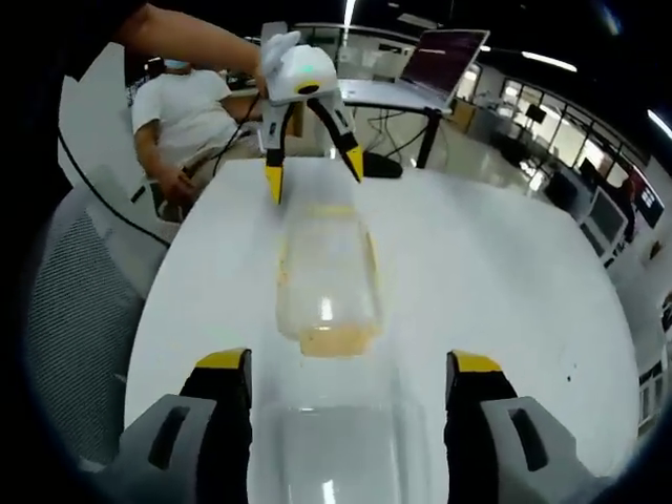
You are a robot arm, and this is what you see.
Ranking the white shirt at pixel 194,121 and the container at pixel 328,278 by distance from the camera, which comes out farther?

The white shirt

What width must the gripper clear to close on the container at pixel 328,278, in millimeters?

113 mm

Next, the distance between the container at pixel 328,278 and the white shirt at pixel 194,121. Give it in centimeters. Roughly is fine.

79 cm

